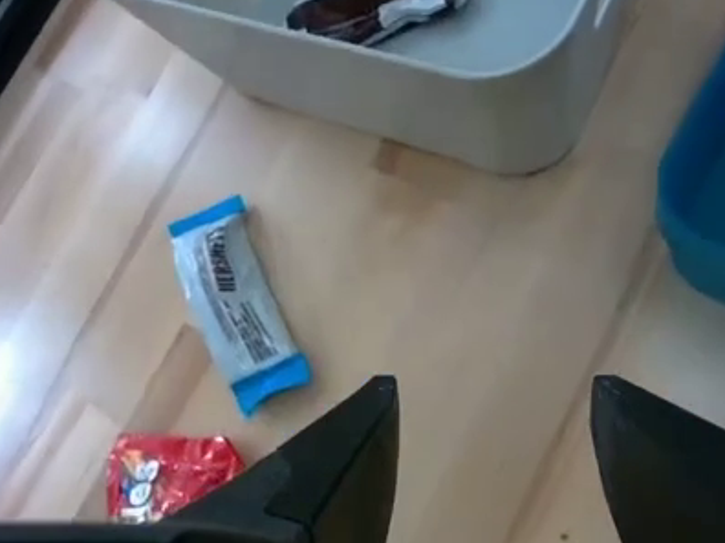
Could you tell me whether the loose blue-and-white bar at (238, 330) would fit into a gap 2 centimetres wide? No.
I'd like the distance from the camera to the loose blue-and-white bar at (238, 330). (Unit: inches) 9.2 inches.
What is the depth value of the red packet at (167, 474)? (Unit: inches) 9.2 inches.
